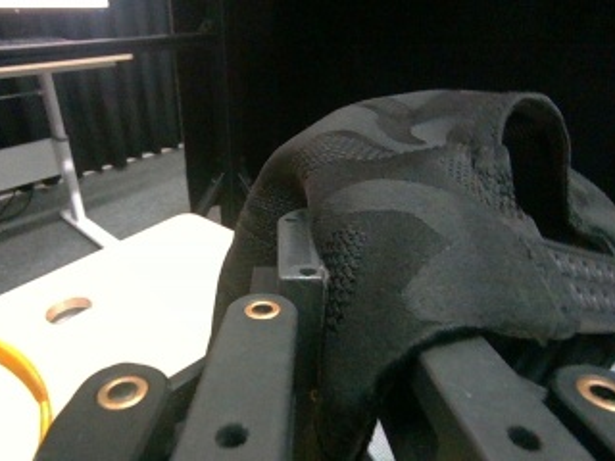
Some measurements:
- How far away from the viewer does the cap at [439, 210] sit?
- 8.2 cm.
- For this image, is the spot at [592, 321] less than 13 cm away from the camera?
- Yes.
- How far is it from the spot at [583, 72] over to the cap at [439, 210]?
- 99.4 cm.
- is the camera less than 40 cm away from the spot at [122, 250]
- No.
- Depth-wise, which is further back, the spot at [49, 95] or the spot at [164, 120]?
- The spot at [164, 120].
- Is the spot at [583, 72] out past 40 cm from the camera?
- Yes.
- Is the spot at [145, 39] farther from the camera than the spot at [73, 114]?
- No.
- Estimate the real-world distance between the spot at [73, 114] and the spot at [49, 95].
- 55.6 cm.
